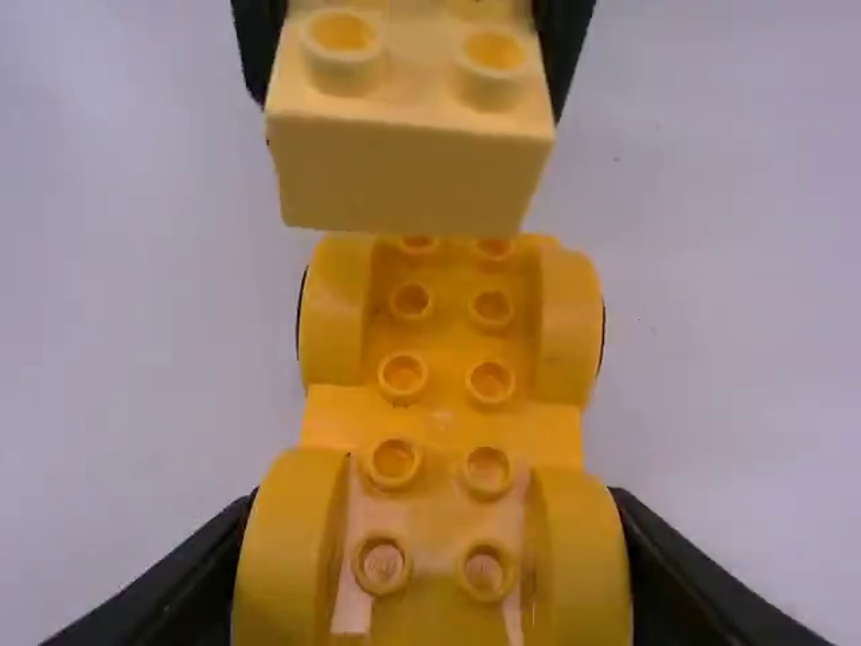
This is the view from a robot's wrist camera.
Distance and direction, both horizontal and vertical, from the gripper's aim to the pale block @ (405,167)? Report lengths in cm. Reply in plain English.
It needs 0.4 cm left and 6.3 cm up.
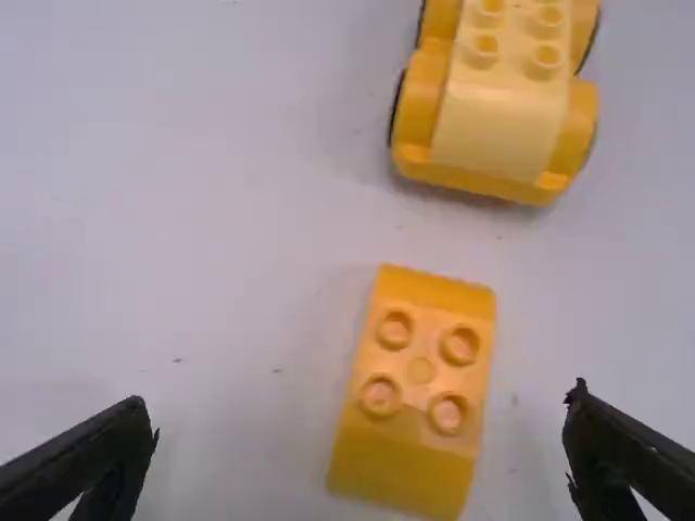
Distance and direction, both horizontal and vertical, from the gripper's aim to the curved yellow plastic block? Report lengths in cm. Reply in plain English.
It needs 1.4 cm right and 0.2 cm up.
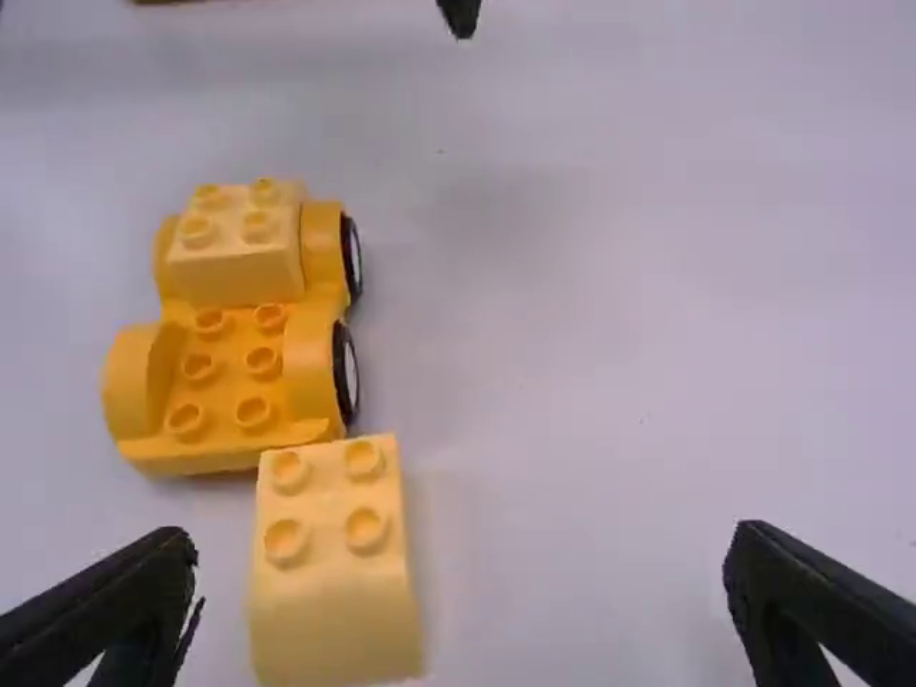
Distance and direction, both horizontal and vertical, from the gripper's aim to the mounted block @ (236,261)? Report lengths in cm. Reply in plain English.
It needs 6.2 cm left and 2.8 cm up.
